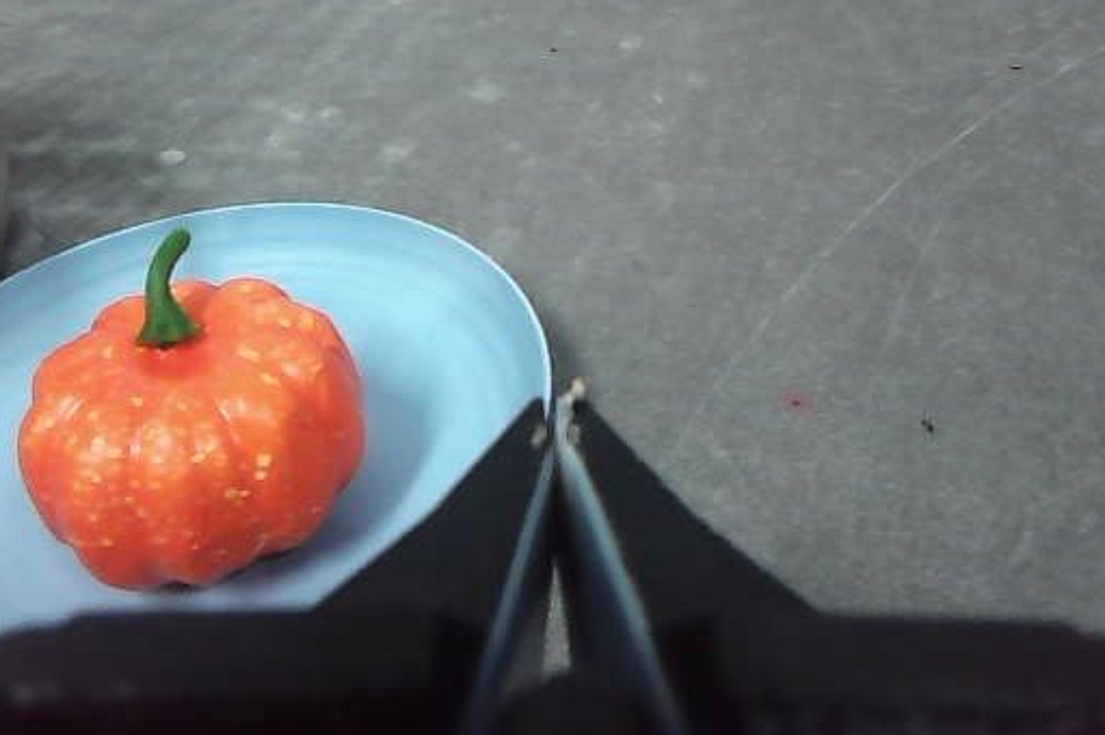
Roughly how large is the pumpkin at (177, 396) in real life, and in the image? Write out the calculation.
Physical span ≈ 7.7 cm
Edges: (132, 297), (252, 560)
Span in the image = √((252 - 132)² + (560 - 297)²) = 289 px
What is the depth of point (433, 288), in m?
0.331
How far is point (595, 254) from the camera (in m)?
0.361
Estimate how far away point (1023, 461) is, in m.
0.271
